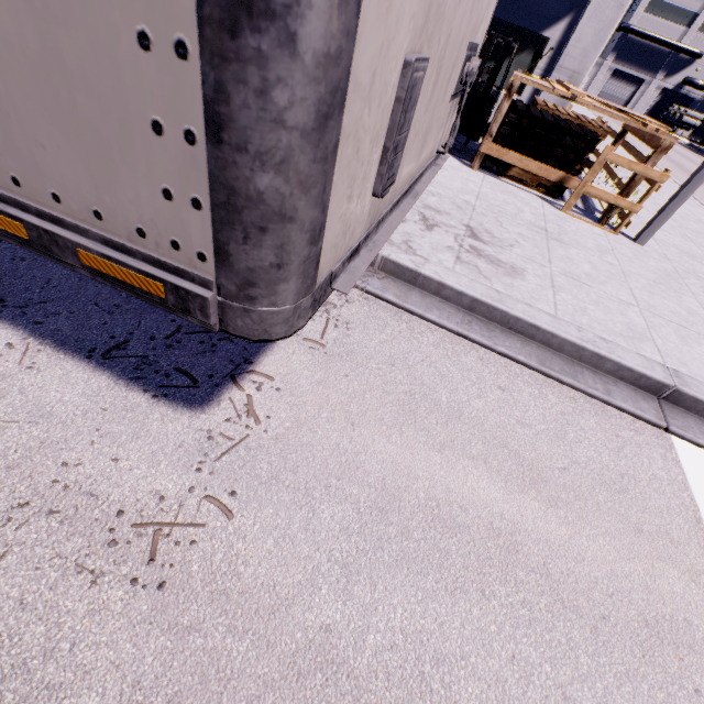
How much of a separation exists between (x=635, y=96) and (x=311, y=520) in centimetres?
8347

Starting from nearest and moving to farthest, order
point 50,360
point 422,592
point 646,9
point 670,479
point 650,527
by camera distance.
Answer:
point 422,592 → point 50,360 → point 650,527 → point 670,479 → point 646,9

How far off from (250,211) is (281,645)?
188 centimetres

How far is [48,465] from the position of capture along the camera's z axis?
73.3 inches

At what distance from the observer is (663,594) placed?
7.52ft

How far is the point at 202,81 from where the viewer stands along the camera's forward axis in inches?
21.9

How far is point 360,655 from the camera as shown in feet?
5.49

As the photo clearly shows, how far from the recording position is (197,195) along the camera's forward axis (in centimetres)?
69

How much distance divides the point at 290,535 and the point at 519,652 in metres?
1.35

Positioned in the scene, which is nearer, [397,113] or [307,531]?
[397,113]

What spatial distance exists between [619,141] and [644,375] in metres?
7.71

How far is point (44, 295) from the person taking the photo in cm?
260

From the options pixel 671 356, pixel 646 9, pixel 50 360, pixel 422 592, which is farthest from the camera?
pixel 646 9

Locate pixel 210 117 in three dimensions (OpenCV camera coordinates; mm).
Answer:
(-236, -392, 587)

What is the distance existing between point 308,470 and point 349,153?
6.18ft

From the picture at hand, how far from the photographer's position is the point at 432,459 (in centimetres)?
253

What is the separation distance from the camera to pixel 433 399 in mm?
2928

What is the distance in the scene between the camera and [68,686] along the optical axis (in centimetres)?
137

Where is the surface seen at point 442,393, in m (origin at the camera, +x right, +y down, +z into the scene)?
(0.77, 0.35, 3.01)

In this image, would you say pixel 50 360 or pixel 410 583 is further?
pixel 50 360

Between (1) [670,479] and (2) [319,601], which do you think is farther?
(1) [670,479]

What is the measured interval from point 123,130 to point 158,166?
8 cm

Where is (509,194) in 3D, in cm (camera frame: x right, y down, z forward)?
(303, -303, 676)
